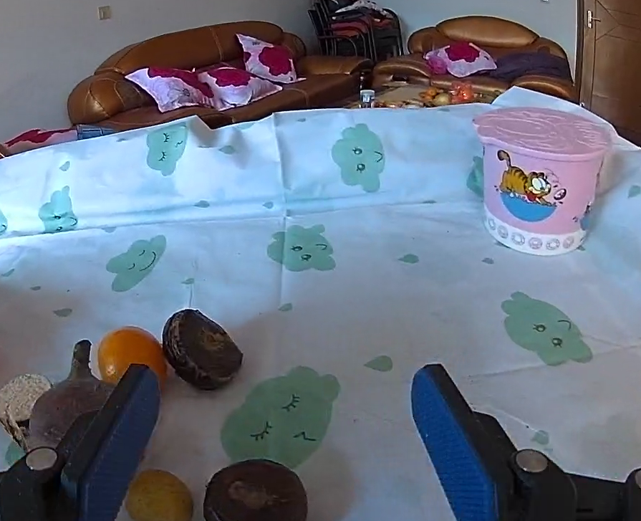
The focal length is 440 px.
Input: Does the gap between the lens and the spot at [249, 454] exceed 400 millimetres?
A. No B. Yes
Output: A
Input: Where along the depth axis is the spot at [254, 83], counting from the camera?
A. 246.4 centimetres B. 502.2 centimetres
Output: A
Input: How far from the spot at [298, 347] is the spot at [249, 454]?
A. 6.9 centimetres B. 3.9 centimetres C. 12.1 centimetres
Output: A
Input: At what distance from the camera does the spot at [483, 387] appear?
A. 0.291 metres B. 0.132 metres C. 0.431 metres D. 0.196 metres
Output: D
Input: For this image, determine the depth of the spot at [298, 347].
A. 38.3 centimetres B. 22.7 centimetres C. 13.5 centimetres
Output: B
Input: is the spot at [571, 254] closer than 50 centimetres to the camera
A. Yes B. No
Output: A
